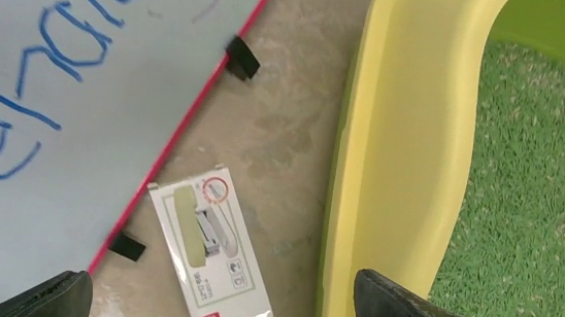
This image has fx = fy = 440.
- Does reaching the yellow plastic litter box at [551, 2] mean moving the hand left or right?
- Going by the photo, right.
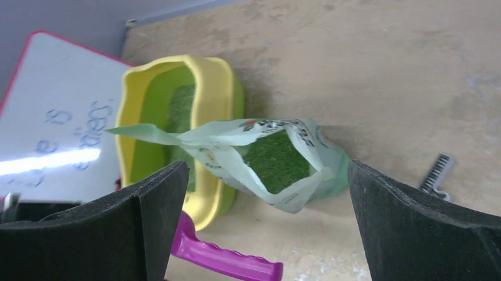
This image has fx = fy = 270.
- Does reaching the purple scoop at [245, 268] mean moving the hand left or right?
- Going by the photo, left.
